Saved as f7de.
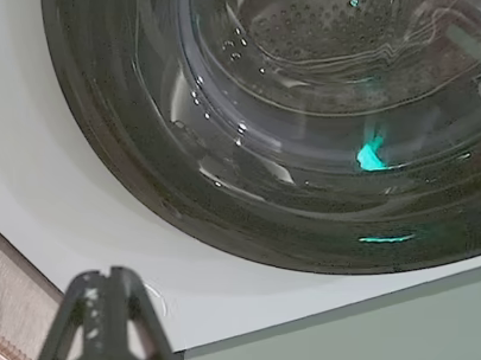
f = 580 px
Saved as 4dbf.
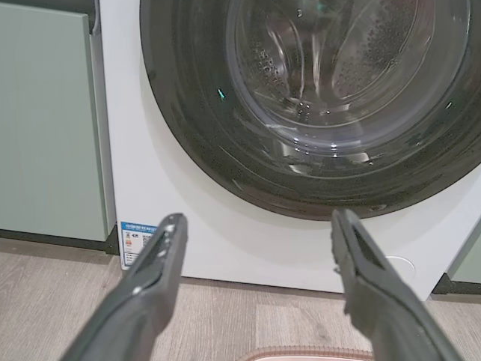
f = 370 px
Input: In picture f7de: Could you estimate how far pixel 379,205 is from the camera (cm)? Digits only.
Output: 55.7
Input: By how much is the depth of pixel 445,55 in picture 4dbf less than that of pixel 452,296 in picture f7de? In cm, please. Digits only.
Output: 22.8
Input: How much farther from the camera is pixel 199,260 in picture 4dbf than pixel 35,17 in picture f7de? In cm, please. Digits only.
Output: 20.3
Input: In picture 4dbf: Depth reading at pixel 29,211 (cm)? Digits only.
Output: 64.6
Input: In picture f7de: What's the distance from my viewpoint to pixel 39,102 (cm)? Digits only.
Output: 52.5
